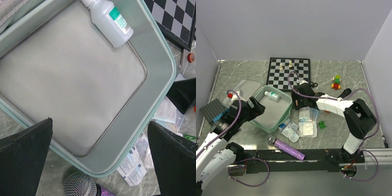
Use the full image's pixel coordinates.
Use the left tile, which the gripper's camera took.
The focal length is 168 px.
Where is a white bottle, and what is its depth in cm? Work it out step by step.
Position in the image: (109, 19)
Opposite edges: (96, 26), (118, 10)
Apparent span = √((118 − 96)² + (26 − 10)²) = 27 px
Actual span ≈ 4.4 cm
Distance from the camera = focal length × actual span / apparent span = 168 × 4.4 / 27 = 27.4 cm
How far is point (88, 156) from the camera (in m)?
0.29
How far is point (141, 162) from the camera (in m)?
0.36
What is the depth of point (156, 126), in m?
0.12
